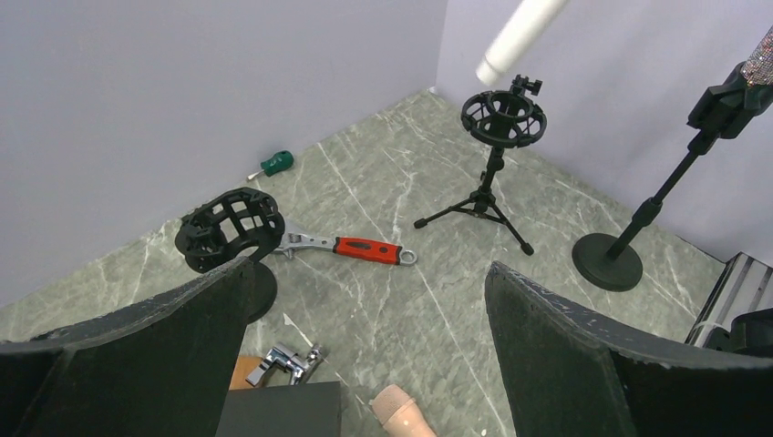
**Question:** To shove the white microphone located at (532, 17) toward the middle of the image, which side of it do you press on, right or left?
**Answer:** Right.

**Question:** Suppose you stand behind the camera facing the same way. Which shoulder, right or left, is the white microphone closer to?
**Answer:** Right.

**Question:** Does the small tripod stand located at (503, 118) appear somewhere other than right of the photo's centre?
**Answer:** No.

